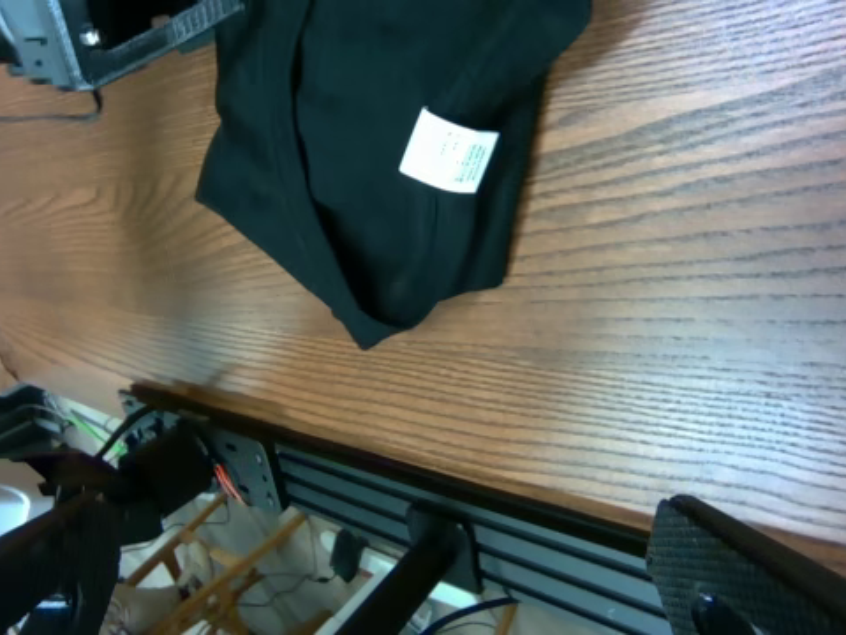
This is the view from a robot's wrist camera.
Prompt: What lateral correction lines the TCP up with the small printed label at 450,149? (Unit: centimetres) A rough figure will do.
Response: Right: 3 cm

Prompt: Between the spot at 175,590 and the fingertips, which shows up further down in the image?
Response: The spot at 175,590

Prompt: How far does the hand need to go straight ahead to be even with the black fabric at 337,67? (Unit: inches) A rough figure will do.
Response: Approximately 9 in

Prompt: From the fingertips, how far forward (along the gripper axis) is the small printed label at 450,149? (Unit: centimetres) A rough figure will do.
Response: Approximately 18 cm

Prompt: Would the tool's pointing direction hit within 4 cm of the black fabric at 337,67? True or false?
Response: False

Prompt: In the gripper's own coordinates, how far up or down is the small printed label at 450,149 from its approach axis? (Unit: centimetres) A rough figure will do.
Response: Up: 3 cm

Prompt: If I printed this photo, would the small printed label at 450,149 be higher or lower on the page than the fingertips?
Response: Higher

